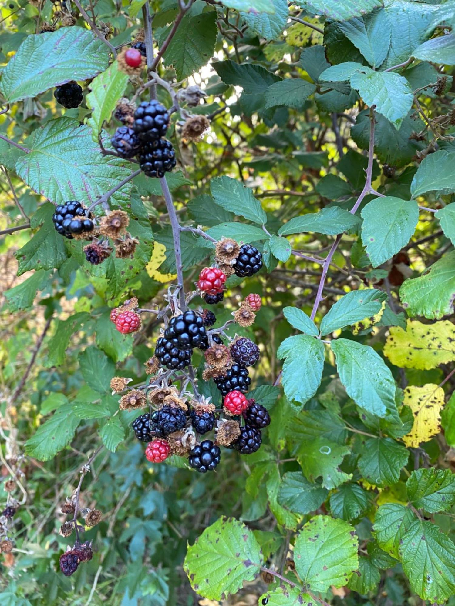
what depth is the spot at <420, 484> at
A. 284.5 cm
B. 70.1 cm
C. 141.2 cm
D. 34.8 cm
D. 34.8 cm
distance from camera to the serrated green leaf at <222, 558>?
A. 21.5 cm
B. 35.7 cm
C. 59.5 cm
B. 35.7 cm
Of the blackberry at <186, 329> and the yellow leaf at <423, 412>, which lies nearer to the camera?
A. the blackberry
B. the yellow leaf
A. the blackberry
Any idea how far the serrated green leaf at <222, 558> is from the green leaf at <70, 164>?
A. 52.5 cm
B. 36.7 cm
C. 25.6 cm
C. 25.6 cm
